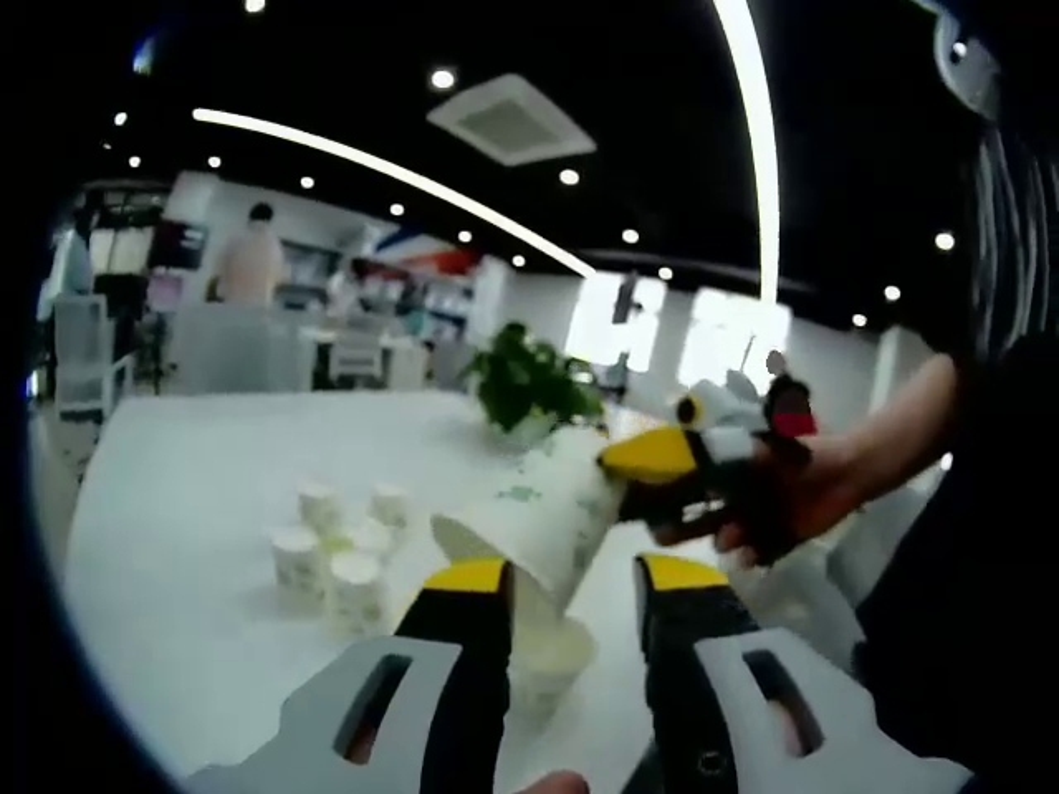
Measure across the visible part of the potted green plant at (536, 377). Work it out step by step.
Real size ≈ 28.4 cm
Endpoints: (480, 402), (578, 359)
Apparent size = √((578 - 480)² + (402 - 359)²) = 107 px
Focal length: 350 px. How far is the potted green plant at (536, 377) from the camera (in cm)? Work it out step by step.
Depth = focal length × real size / apparent size = 350 × 28.4 / 107 = 92.9 cm
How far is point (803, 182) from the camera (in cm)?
202.8
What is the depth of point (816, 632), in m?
0.208
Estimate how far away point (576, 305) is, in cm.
616.1
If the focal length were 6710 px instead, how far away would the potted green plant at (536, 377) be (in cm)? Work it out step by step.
Depth = focal length × real size / apparent size = 6710 × 28.4 / 107 = 1781.0 cm
